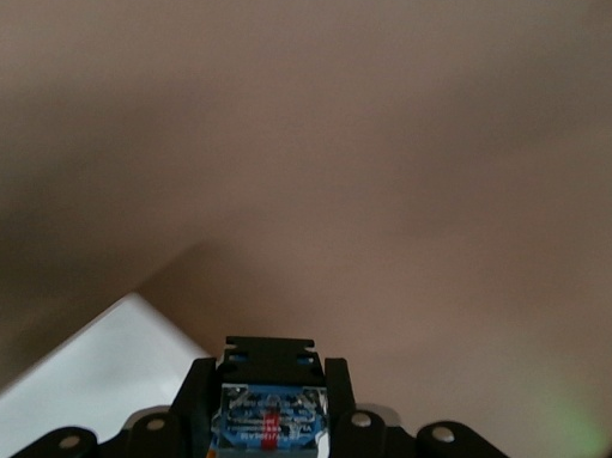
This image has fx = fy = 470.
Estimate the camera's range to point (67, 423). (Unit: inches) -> 13.5 inches
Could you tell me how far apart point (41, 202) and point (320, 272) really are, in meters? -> 0.233 meters
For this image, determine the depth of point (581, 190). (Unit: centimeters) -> 41.5 centimeters
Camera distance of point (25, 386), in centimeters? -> 32.4 centimeters
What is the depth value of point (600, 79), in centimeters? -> 37.2 centimeters
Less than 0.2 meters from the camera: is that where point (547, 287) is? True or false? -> false
